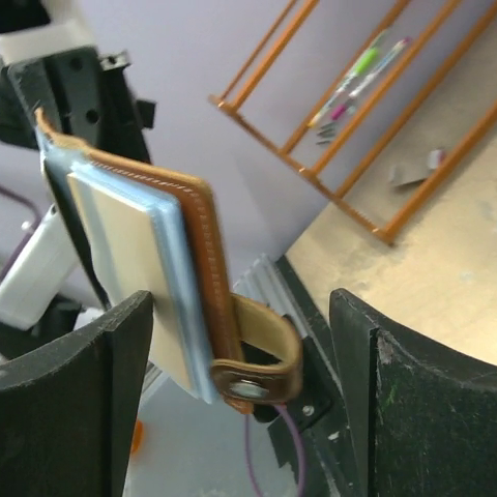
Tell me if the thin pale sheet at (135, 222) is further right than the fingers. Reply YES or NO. NO
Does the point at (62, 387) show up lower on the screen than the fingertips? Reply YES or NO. YES
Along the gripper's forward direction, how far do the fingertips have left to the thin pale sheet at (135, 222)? 0.6 centimetres
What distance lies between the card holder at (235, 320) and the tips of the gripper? 1.5 centimetres
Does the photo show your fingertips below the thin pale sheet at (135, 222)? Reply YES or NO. YES
